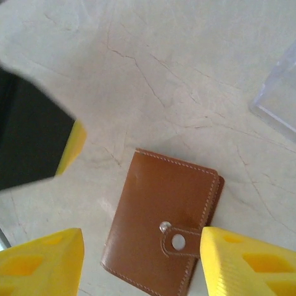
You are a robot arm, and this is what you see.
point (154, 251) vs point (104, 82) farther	point (104, 82)
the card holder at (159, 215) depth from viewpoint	0.187 m
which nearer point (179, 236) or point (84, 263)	point (179, 236)
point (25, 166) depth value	0.119 m
